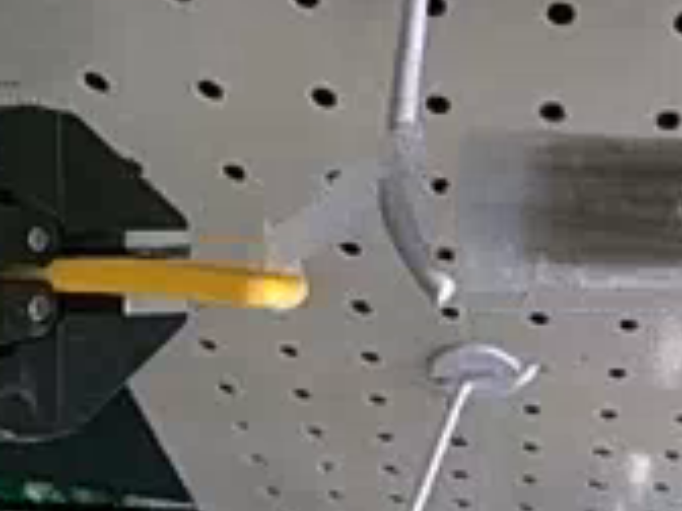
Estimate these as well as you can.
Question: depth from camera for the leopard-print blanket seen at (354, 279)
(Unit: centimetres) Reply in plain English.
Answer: I can't answer that: there isn't a leopard-print blanket in the photo.

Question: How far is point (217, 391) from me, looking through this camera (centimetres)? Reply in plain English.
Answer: Maybe 35.4 cm.

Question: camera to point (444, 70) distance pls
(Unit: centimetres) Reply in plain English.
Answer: Somewhere near 21.4 cm.

